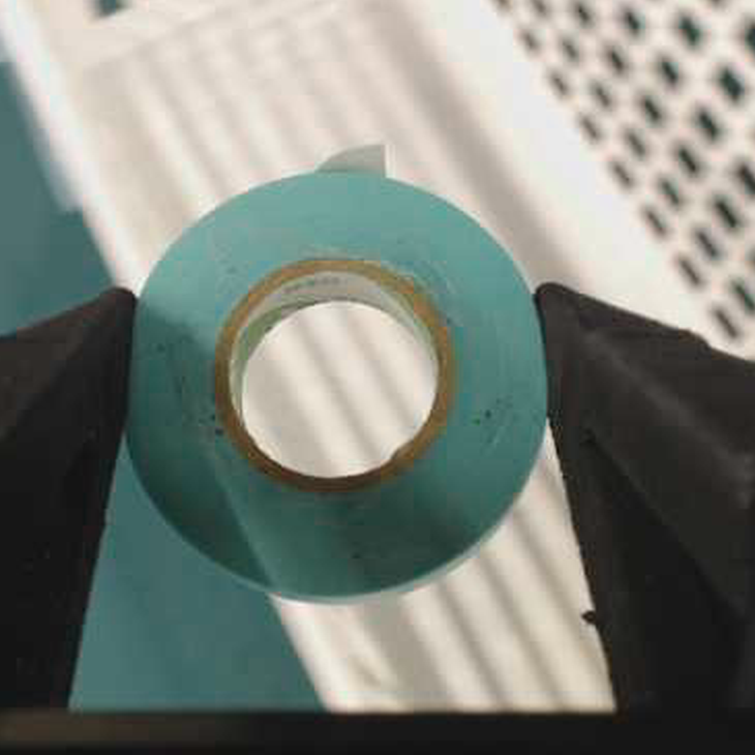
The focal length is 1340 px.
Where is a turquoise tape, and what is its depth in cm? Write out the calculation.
Pixel: (394, 249)
Edge pixels: (131, 385), (545, 385)
Span in the image = 545 − 131 = 414 px
Actual span ≈ 4.5 cm
Distance = focal length × actual span ÷ span in the image = 1340 × 4.5 ÷ 414 = 14.6 cm
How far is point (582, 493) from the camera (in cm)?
13.8
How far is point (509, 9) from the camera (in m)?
0.364
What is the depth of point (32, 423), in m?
0.112
